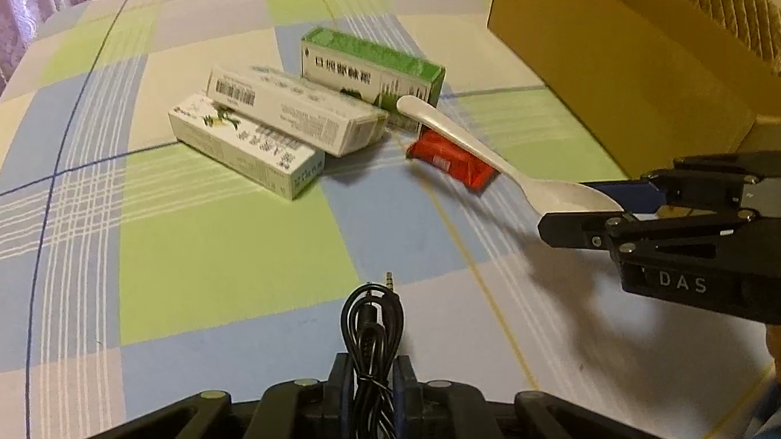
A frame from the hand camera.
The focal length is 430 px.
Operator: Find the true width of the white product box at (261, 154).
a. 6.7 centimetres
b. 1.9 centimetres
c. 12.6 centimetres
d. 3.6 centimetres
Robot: d
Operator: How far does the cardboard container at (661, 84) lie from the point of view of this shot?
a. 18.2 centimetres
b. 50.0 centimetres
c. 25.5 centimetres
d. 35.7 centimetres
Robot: c
